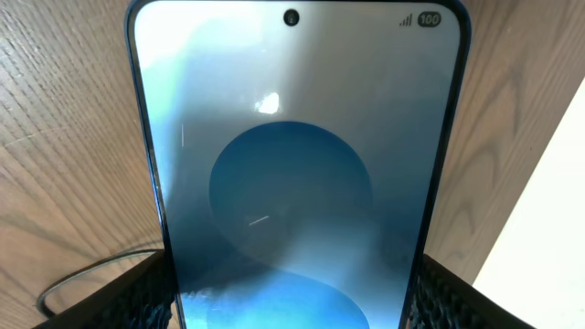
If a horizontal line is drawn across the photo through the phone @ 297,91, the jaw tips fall below it.
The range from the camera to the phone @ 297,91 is 7.0 cm.
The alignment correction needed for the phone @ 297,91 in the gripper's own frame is 0.2 cm right and 5.7 cm up.
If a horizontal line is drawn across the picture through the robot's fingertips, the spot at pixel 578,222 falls above it.
